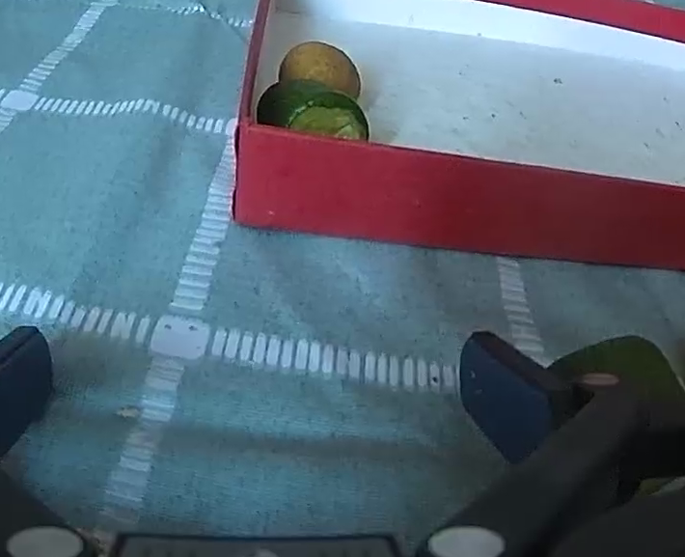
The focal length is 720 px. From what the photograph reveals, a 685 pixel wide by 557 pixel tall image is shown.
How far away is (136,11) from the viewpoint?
32.1 centimetres

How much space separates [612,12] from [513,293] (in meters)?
0.223

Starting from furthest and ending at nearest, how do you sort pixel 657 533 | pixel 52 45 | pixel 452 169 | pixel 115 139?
1. pixel 52 45
2. pixel 115 139
3. pixel 452 169
4. pixel 657 533

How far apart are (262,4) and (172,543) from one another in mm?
245

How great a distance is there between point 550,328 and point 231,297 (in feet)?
0.290

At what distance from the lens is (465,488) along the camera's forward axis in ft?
0.495

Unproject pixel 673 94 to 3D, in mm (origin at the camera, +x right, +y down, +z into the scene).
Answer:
(174, -88, 336)

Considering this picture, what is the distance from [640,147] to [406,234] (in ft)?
0.458

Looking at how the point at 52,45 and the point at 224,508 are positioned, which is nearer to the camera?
the point at 224,508

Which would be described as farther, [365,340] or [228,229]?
[228,229]

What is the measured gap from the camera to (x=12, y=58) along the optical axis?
0.268 m

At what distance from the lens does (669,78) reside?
13.76 inches

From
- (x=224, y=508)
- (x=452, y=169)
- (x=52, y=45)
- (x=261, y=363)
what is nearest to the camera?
(x=224, y=508)

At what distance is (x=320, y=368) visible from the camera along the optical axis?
0.172 meters

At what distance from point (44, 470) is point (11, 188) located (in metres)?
0.105

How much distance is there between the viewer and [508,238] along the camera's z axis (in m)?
0.210

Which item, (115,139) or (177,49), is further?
(177,49)

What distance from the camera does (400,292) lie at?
0.198m

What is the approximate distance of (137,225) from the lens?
202 mm

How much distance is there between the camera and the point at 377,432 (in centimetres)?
16.0

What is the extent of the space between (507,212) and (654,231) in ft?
0.164

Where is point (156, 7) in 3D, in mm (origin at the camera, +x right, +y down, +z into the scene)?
(-90, -132, 327)

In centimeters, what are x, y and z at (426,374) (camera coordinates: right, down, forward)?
(2.1, 2.4, 17.7)
